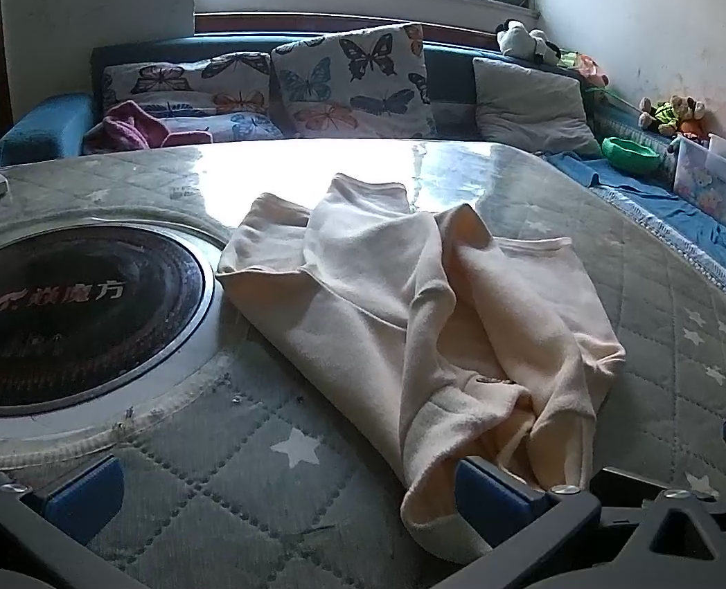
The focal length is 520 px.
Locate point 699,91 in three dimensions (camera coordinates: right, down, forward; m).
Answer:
(1.542, -0.930, 1.840)

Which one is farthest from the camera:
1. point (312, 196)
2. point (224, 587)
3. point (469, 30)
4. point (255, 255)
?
point (469, 30)

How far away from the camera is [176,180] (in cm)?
50.9

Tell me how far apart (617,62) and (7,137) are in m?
2.673

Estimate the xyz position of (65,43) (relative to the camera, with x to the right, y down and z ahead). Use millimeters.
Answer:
(-1089, -996, 1573)

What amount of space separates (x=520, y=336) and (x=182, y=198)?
34.3cm

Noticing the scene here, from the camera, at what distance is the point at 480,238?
0.359 metres

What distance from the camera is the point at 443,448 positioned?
0.187 meters

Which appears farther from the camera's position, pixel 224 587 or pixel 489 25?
pixel 489 25

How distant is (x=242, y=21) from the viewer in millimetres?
2017

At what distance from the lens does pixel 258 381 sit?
10.67 inches

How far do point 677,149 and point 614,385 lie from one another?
2.029m

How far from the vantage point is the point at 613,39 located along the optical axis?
7.381 ft

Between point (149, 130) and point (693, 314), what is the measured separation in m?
1.507

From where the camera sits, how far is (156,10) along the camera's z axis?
5.451 feet

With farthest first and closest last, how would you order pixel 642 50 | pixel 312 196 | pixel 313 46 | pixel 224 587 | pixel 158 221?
1. pixel 642 50
2. pixel 313 46
3. pixel 312 196
4. pixel 158 221
5. pixel 224 587

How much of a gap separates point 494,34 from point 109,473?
291.0 centimetres

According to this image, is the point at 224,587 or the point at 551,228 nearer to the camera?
the point at 224,587

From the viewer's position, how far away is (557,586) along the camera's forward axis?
2.43 inches

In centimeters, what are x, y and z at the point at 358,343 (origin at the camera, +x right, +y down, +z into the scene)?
(-0.2, 2.6, 27.6)

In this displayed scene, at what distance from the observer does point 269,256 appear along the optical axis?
374mm

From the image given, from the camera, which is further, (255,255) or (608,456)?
(255,255)

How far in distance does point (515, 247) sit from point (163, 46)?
1.722 m
